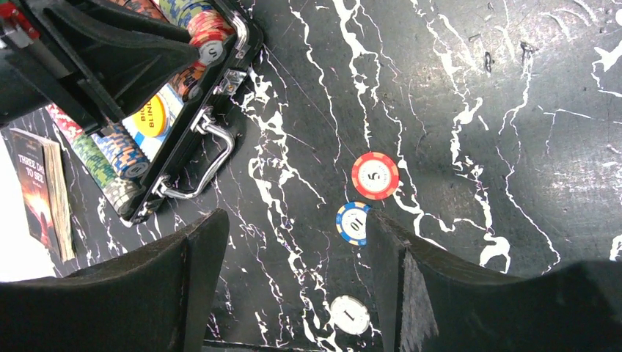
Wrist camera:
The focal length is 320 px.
Question: what is distance of the point at <312, 330> to the camera
No need to be exact.
Answer: 33 cm

Question: Guess how far the point at <111, 20> is from the lens. No need to be exact.
Answer: 21 cm

Question: How much distance separates the camera from the point at <207, 273>? No need to be exact.
Answer: 12 cm

Question: Between the point at <321, 30> and the point at <207, 273>, what's the distance? No need to be exact.
Answer: 22 cm

Question: Is the point at <551, 163> or is the point at <408, 277> the farther one from the camera?
Answer: The point at <551, 163>

Question: For the log: distance between the point at <55, 130> and the point at <111, 20>? No need to be exact.
Answer: 40 cm

Question: Checking: how far is the point at <321, 30> from my camera right now? No need to be exact.
Answer: 26 cm

Question: the depth at the point at <55, 130>? No need to be exact.
Answer: 50 cm

